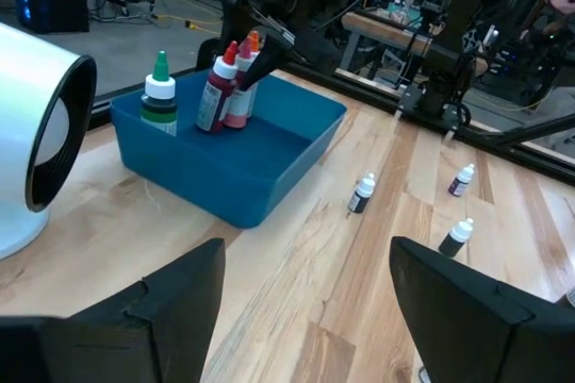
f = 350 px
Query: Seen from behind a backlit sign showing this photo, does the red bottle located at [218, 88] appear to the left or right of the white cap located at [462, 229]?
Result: Right.
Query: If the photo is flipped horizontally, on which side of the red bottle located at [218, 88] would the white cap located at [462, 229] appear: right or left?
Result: Left.
